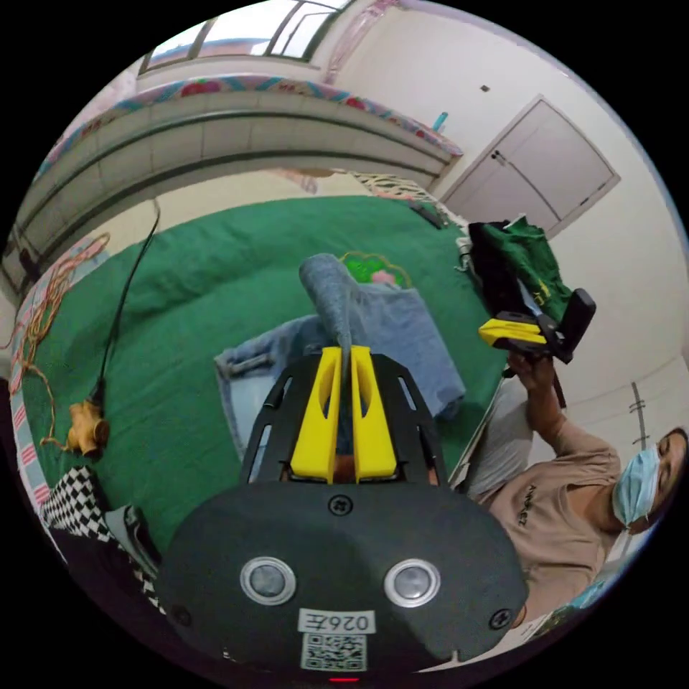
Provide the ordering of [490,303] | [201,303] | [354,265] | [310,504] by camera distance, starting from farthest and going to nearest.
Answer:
[490,303], [354,265], [201,303], [310,504]

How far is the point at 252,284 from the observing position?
424 mm

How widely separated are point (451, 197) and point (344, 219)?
2721 millimetres

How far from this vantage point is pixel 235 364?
32.5 centimetres

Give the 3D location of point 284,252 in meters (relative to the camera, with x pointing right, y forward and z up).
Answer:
(-0.168, 0.487, 0.262)

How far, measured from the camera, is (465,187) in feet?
6.420

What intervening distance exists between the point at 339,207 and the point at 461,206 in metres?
2.676

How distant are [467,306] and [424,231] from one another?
1.513 ft

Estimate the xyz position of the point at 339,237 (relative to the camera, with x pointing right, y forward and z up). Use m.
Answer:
(-0.027, 0.594, 0.366)

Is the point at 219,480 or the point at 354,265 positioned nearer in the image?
the point at 219,480

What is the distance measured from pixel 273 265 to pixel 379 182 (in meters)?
1.074

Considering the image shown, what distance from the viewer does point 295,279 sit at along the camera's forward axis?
1.553 feet

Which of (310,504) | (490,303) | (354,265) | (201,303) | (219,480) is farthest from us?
(490,303)

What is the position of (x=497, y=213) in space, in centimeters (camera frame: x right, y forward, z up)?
(204.5, 190.9, 186.8)

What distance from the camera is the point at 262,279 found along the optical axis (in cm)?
43.9

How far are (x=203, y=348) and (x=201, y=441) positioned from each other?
6.75 inches

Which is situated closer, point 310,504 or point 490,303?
point 310,504

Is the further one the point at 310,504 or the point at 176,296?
the point at 176,296

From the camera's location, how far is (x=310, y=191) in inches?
26.23

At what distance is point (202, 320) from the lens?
1.146 ft

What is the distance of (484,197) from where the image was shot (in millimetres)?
1887

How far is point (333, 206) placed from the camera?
25.50 inches

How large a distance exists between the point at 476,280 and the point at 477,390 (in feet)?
1.908
